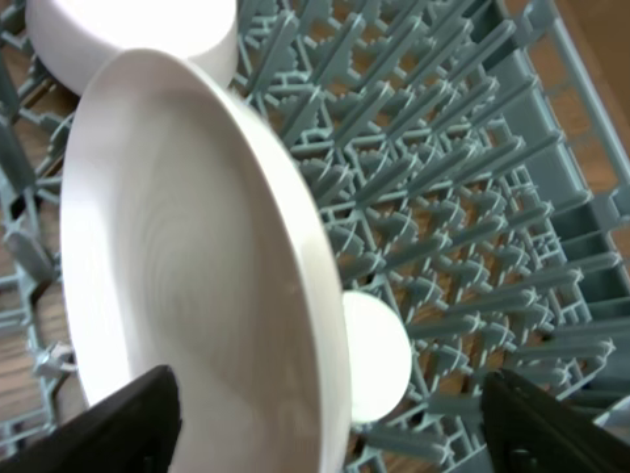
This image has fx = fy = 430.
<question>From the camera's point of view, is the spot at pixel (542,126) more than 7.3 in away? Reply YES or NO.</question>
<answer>YES</answer>
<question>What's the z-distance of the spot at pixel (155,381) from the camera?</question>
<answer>84 mm</answer>
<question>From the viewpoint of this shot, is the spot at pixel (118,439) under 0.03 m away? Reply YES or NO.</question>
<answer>NO</answer>
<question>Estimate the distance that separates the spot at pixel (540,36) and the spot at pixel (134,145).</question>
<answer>388 mm</answer>
